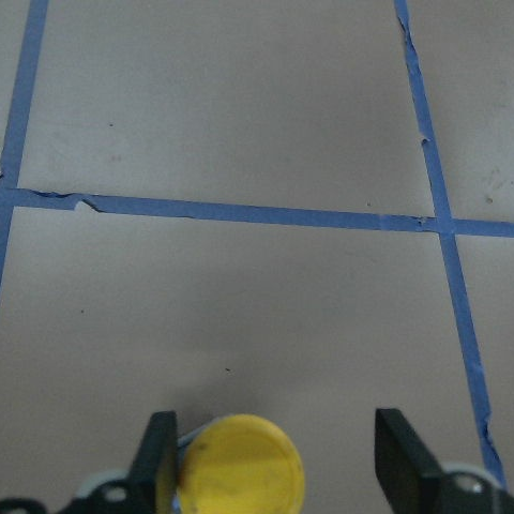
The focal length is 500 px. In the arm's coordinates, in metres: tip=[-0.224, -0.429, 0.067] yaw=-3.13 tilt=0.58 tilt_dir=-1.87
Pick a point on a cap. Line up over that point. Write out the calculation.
Cap: pixel (240, 469)
Where the gripper would land: (274, 436)
Error right in the image: about -0.010 m
Error up in the image: about -0.009 m
Image right, in the arm's axes = (cos(yaw), sin(yaw)) = (cos(-3.13), sin(-3.13)) = (-1.000, -0.012)
Image up, in the arm's axes = (-sin(yaw), cos(yaw)) = (0.012, -1.000)
Move = error right * image right + error up * image up = -0.010 * (-1.000, -0.012) + (-0.009) * (0.012, -1.000) = (0.010, 0.009) m
Target = tip + move = (-0.224, -0.429) + (0.010, 0.009) = (-0.214, -0.420) m
Length of the move = sqrt(0.010^2 + 0.009^2) = 0.013 m
Already lined up (within 0.02 m)? 0.013 < 0.02, so yes
